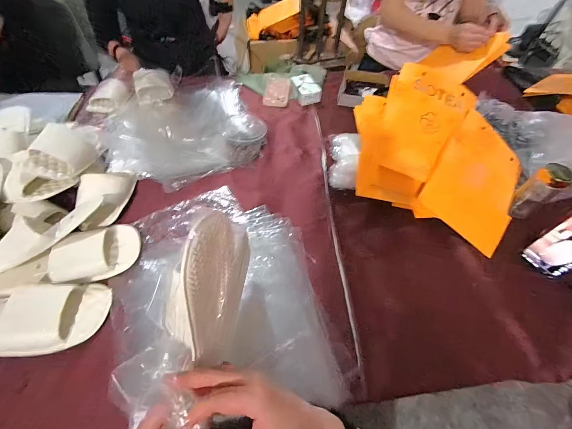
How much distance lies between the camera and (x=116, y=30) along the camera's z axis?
97.9 centimetres

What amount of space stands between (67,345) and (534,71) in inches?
100.89

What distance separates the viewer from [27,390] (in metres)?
0.432

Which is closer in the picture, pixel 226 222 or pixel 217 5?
pixel 226 222

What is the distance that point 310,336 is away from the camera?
469 mm

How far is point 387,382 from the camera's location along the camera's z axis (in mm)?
436

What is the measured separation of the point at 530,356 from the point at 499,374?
7.9 cm

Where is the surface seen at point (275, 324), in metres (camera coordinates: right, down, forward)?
(-0.019, 0.196, 0.482)

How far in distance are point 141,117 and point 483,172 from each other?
876mm

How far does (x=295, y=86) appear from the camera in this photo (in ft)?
2.954

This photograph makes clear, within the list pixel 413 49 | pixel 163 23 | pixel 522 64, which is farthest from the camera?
pixel 522 64

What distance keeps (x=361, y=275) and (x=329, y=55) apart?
131.5cm

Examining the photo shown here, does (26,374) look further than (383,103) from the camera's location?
No

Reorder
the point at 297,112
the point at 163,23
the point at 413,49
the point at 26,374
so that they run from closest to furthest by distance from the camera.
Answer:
1. the point at 26,374
2. the point at 297,112
3. the point at 163,23
4. the point at 413,49

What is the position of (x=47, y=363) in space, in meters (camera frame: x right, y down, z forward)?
(-0.391, 0.245, 0.444)

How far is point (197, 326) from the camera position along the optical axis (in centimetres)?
29.2

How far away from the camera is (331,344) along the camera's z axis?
1.514 feet

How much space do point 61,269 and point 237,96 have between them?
0.680m

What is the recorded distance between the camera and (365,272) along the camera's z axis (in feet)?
1.742

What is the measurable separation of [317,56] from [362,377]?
1457 mm

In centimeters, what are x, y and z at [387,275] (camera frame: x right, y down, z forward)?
(20.5, 12.3, 54.6)

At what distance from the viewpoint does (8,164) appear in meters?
0.567

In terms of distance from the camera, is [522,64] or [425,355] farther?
[522,64]
